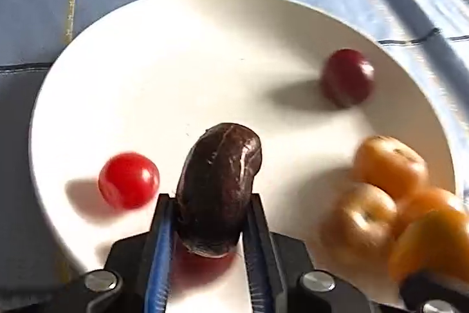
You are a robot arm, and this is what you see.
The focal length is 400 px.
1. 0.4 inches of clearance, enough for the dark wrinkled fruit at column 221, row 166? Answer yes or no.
No.
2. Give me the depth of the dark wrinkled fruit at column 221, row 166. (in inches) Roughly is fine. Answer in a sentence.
The camera is 4 inches from the dark wrinkled fruit at column 221, row 166.
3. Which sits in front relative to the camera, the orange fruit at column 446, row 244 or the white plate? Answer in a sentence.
Pretty sure it's the orange fruit.
